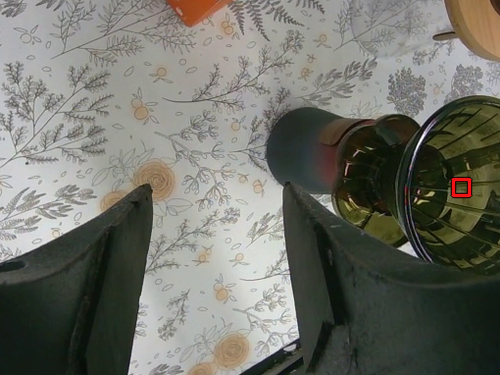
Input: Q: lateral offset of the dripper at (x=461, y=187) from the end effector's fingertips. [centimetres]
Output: right: 16.9
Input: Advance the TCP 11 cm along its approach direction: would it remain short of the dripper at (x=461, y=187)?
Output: Nope.
